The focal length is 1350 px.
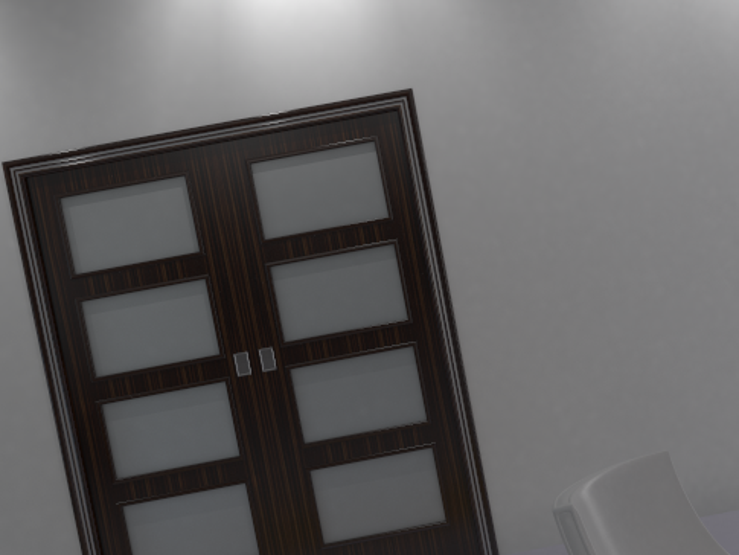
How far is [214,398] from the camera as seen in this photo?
19.5 feet

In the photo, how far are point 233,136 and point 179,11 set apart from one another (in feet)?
1.88

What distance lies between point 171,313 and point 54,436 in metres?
0.72

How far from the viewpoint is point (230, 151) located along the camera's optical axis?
19.3ft

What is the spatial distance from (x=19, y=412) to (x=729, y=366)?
121 inches

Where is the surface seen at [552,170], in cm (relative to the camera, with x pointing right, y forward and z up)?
(79, 578, 46)

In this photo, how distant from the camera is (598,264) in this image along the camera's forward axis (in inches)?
228

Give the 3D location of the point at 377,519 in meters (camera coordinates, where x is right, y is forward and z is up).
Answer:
(0.03, 5.91, -1.06)

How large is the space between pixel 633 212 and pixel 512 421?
105 centimetres

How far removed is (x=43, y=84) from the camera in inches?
232

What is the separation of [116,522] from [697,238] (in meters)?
2.80

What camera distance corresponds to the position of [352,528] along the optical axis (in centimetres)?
592

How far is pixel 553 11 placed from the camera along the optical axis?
18.9 ft

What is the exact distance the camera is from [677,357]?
5782mm

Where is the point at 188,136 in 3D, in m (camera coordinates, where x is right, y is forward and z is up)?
(-0.76, 5.85, 0.60)

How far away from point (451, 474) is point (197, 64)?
6.79 feet

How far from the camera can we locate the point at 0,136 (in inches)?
232

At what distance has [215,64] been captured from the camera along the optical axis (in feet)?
19.2
